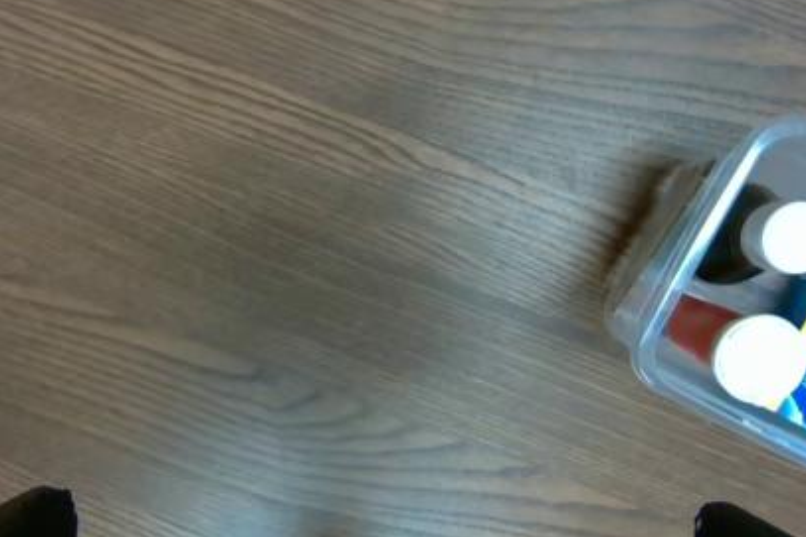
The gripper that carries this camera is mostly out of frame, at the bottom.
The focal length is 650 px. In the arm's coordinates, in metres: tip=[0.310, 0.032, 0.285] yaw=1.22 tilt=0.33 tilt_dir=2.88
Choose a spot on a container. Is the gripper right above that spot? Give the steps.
Container: at (803, 163)
Going straight down, the gripper lands at: (394, 292)
Error right in the picture ≈ 0.187 m
Error up in the picture ≈ 0.072 m
Picture right, in the arm's axes = (cos(yaw), sin(yaw)) = (cos(1.22), sin(1.22)) = (0.344, 0.939)
Picture up, in the arm's axes = (-sin(yaw), cos(yaw)) = (-0.939, 0.344)
Move = error right · picture right + error up · picture up = 0.187 · (0.344, 0.939) + 0.072 · (-0.939, 0.344) = (-0.003, 0.200) m
New position = tip + move = (0.310, 0.032) + (-0.003, 0.200) = (0.307, 0.232) m
Length of the move = √((-0.003)² + 0.200²) = 0.200 m
Lined up (within 0.02 m)? 0.200 ≥ 0.02, so no
